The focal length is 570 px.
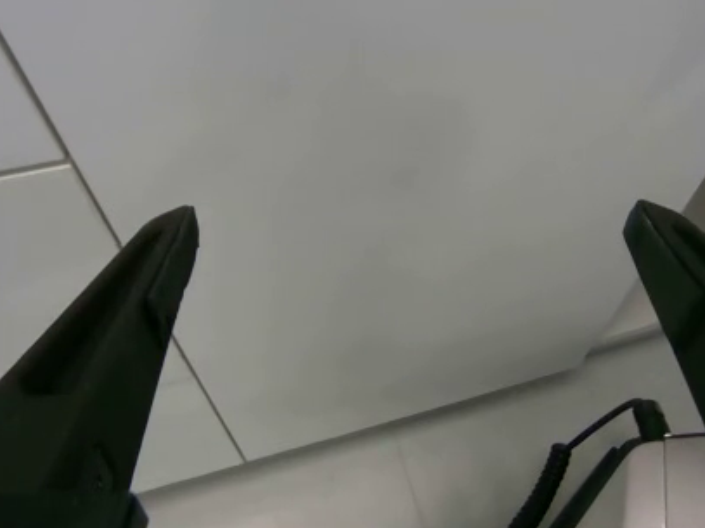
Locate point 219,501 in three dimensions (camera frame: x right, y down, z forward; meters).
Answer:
(-0.145, 0.259, 0.616)

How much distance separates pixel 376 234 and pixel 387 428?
1.418ft

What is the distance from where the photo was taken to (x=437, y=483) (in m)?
0.618

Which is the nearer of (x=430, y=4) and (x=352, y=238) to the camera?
(x=430, y=4)

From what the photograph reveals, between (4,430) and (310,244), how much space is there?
0.200 m

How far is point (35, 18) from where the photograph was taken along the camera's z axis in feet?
0.496

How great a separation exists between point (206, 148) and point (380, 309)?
0.558ft

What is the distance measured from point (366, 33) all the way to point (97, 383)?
14.2cm

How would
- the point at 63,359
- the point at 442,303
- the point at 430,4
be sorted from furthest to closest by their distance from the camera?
the point at 442,303
the point at 430,4
the point at 63,359

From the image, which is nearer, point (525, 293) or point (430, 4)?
point (430, 4)

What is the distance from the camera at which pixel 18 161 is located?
0.614 feet

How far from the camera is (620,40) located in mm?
214

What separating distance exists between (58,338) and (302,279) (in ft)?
0.671

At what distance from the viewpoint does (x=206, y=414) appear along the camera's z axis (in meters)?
0.399

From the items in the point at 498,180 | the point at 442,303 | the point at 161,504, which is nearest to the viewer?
the point at 498,180

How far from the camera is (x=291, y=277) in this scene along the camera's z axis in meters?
0.285

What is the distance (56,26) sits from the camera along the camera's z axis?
15.4 centimetres

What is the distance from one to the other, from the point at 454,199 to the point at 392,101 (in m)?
0.078

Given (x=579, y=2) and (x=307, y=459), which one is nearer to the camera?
(x=579, y=2)

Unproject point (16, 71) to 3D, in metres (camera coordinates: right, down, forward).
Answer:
(-0.096, -0.055, 0.162)

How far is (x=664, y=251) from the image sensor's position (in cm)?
10.7

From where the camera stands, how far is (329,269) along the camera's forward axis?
0.289 metres

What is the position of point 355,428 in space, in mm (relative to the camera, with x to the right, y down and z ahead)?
(4, 155, 528)
